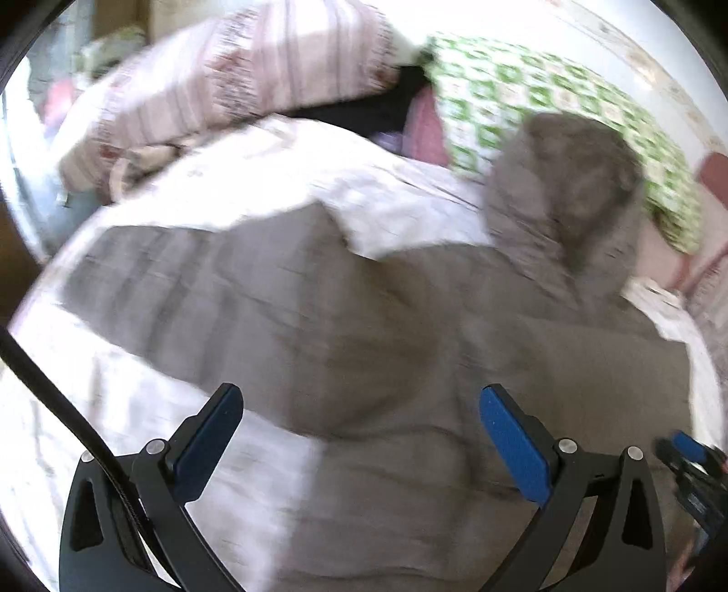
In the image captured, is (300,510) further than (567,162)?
No

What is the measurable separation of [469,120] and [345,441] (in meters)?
0.432

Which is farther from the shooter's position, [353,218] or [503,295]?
[353,218]

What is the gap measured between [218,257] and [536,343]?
30.0 cm

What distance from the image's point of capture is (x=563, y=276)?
28.6 cm

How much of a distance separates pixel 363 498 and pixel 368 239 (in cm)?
27.6

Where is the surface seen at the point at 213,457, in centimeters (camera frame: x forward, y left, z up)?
(7.5, 5.1, -5.2)

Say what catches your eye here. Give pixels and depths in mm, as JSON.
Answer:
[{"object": "white bedcover", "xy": [150, 401], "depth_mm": 169}, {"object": "grey hooded jacket", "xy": [364, 319], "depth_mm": 187}]

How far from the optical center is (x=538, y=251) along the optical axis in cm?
29.1

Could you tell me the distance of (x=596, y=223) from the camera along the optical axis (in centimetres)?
30.9

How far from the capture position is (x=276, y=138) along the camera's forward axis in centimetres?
40.4

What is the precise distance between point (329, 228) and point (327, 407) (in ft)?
0.439

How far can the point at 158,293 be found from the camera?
212 millimetres

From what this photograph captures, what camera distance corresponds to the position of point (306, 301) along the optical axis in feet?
0.595

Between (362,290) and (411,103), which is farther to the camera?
(411,103)

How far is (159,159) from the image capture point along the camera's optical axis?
34.9 cm

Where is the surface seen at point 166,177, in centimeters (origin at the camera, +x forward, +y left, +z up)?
(36.0, 33.9, 22.0)

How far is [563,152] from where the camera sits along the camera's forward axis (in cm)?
25.6
